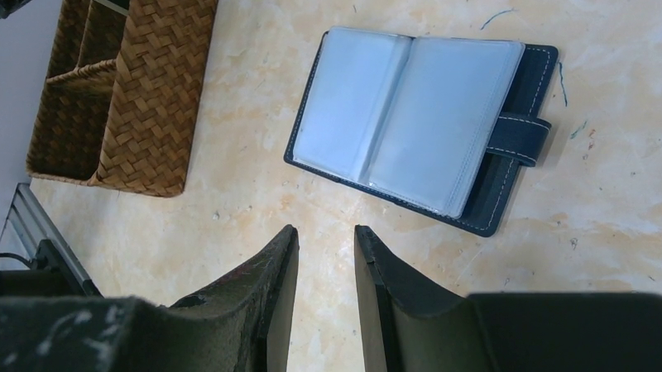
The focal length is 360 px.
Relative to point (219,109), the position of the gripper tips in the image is lower.
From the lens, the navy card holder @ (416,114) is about 20.7 centimeters away.
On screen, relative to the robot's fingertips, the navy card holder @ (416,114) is higher.
